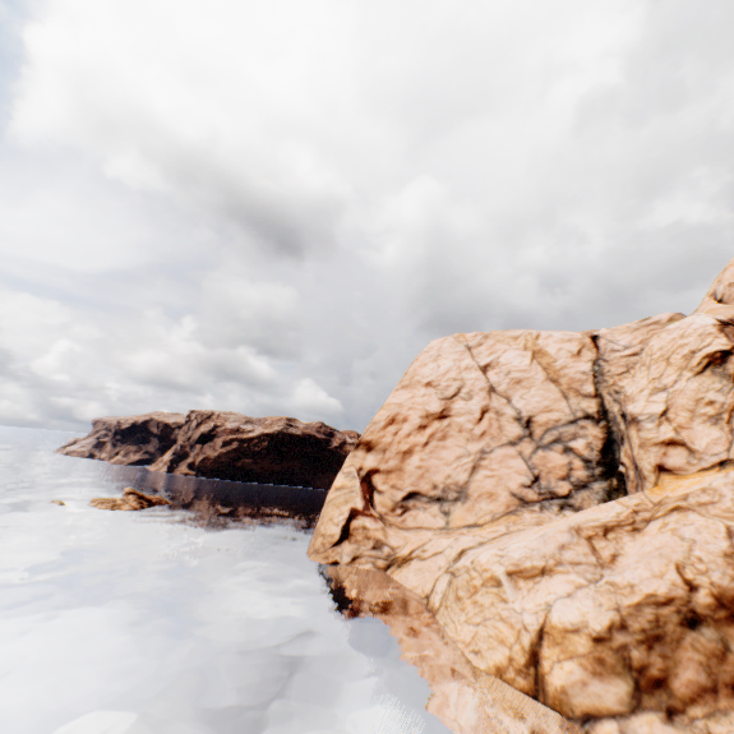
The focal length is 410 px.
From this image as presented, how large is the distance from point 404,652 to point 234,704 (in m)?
8.97

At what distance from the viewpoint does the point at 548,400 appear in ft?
149

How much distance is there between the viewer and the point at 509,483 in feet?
137

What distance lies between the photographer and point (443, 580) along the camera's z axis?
92.2ft

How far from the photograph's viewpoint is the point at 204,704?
1573cm

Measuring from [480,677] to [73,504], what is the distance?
165 feet

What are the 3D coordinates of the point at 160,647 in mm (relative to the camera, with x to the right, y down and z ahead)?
(-9651, 13122, 19358)

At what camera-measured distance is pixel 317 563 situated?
3545 centimetres

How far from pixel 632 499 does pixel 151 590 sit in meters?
31.1

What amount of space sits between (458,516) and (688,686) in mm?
26280

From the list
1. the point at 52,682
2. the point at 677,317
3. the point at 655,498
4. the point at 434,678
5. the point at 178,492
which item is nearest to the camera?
the point at 52,682

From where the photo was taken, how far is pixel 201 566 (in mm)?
31558

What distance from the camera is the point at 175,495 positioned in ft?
210

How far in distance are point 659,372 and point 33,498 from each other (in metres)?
69.2

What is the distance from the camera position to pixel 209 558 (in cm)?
3373

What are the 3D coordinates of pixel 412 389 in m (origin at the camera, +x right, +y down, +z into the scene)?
(6.07, 3.09, 54.03)

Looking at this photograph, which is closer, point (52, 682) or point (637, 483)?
point (52, 682)

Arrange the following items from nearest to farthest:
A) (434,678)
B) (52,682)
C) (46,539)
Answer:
(52,682), (434,678), (46,539)

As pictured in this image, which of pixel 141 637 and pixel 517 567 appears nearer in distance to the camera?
pixel 141 637

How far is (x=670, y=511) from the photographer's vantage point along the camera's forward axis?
22757 millimetres

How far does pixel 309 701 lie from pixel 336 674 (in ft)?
7.78

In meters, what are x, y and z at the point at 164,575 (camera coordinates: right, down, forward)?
(-14.16, 14.54, 28.81)

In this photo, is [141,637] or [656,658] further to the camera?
[141,637]
